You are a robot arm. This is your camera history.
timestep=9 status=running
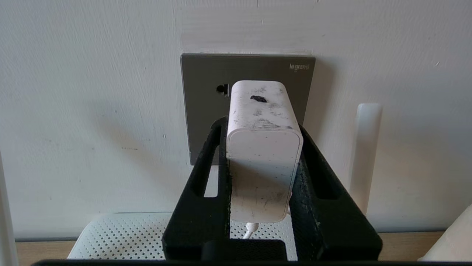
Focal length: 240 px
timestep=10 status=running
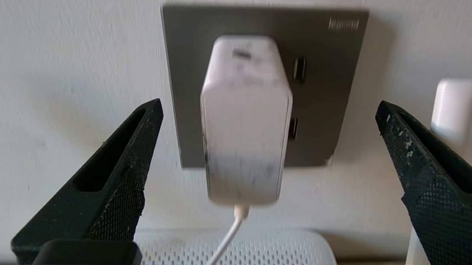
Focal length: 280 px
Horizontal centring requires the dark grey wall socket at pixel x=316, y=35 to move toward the left.
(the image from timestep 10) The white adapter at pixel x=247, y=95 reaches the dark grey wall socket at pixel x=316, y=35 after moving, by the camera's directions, 31 mm right, 30 mm up and 38 mm forward.
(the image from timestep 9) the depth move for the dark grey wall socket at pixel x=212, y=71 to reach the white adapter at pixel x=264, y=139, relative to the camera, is closer
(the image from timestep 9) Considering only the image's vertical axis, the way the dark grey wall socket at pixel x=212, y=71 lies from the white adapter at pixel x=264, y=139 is up.
